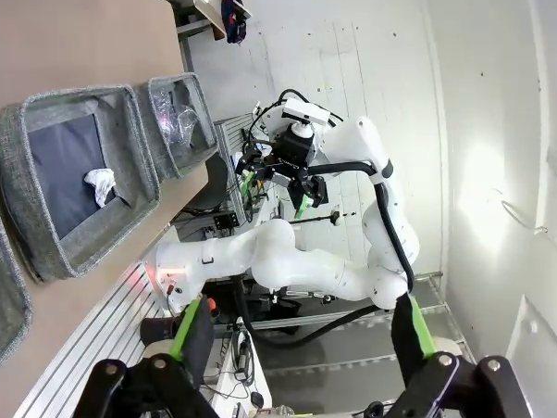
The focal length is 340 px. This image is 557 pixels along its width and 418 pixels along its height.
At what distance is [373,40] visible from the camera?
314.7 cm

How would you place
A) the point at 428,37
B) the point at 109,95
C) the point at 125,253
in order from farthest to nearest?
the point at 428,37
the point at 125,253
the point at 109,95

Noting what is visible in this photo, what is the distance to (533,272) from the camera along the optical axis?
192.4 centimetres

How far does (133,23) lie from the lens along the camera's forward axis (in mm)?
656

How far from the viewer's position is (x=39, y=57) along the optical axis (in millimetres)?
372

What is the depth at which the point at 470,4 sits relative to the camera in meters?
1.99

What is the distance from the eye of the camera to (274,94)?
352.1 cm

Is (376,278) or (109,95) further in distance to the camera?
(376,278)

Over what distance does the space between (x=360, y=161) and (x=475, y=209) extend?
9.338 feet

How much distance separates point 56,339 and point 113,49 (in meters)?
0.55

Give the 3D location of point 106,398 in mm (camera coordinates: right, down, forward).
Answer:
(-49, 53, 76)

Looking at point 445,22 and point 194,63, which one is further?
point 194,63

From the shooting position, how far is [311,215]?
12.427 feet

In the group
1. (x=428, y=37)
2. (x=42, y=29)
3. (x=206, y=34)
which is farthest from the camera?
(x=206, y=34)

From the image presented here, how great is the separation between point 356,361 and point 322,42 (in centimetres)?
341.9

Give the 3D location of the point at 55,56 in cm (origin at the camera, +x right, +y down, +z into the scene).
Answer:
(-35.4, -24.4, 41.0)

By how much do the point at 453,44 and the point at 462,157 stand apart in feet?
3.70

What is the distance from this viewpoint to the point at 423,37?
305.2 centimetres

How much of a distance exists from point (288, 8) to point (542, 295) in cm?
353.1

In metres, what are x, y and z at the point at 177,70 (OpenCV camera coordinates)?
(-0.299, -0.407, 0.903)

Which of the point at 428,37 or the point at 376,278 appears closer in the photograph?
the point at 376,278

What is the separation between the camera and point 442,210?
12.315 ft

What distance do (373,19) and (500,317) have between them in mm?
3232
